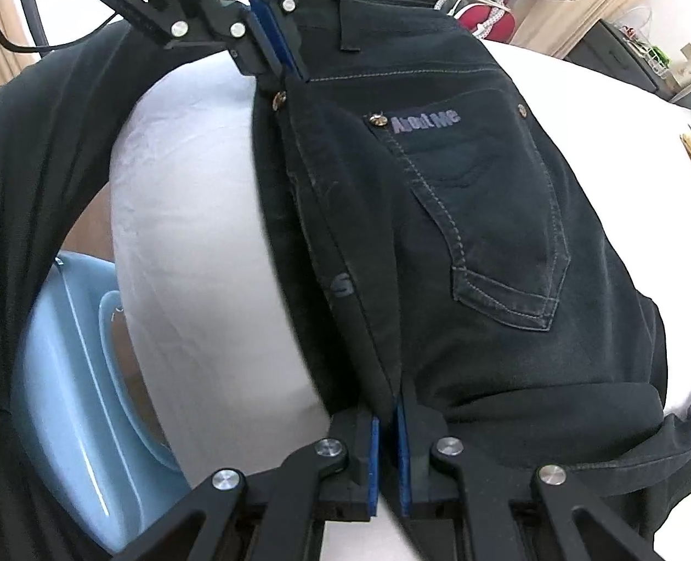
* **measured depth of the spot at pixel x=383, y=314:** 11.3 cm.
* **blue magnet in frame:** No.
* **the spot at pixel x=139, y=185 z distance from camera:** 13.9 cm.
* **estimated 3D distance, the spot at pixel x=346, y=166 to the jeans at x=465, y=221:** 5.9 cm.
